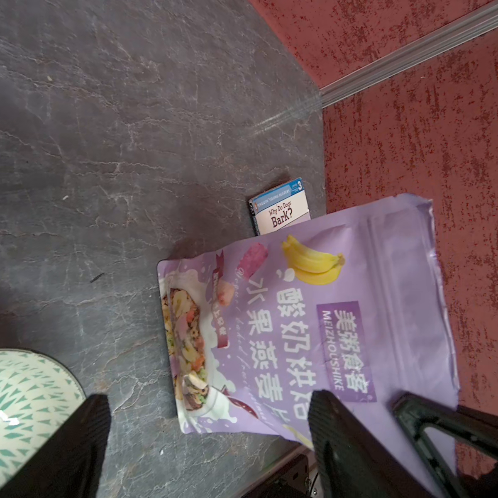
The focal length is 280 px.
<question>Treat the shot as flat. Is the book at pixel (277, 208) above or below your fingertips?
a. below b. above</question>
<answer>b.</answer>
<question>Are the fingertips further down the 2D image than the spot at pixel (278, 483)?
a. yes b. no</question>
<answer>b.</answer>
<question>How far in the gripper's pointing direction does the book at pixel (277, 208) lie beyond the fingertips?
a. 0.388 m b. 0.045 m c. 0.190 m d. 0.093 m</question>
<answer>a.</answer>
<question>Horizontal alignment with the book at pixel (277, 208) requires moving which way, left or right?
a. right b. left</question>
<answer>a.</answer>
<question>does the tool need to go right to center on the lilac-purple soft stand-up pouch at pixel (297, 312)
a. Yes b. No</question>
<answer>a.</answer>
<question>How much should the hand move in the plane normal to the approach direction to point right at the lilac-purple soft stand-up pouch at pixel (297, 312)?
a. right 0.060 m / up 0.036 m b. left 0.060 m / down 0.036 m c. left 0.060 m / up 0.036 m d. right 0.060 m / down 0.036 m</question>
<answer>d.</answer>
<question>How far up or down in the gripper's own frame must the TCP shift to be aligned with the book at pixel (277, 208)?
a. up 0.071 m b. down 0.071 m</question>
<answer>b.</answer>
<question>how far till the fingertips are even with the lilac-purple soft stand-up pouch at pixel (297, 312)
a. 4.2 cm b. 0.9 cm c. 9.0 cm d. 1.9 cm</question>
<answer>c.</answer>
